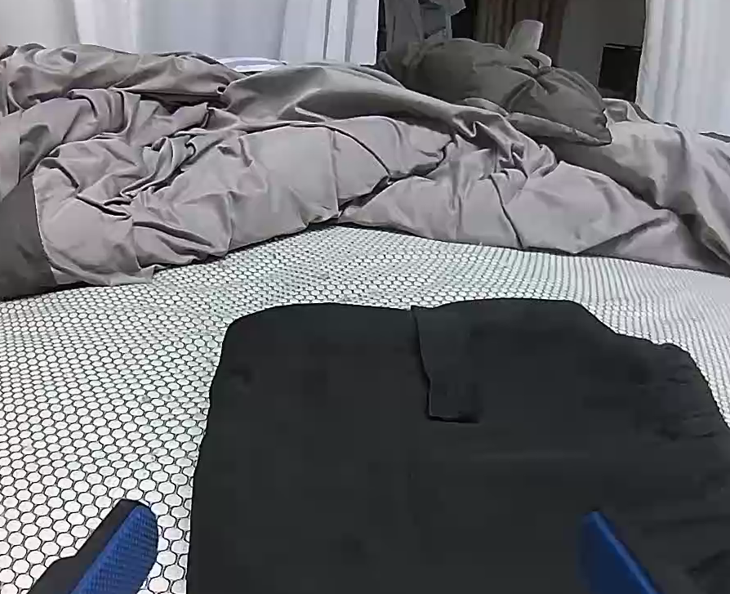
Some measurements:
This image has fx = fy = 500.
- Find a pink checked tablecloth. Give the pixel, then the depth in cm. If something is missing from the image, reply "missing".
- missing
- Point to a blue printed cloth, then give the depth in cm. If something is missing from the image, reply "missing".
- missing
